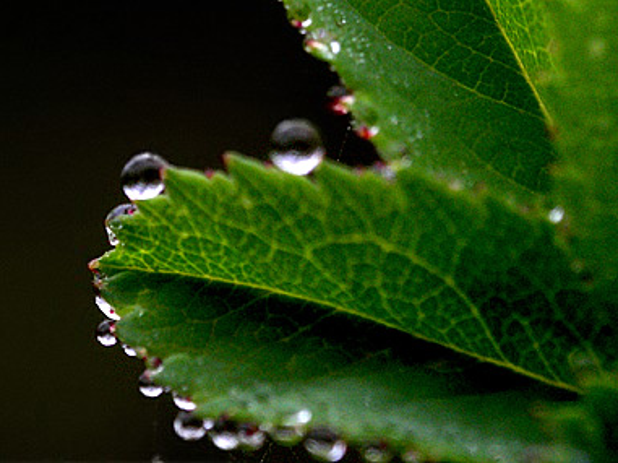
### If I'm looking through this camera, how far away is the smaller green leaf near (378, 259) in cm? Just the number.
5.0

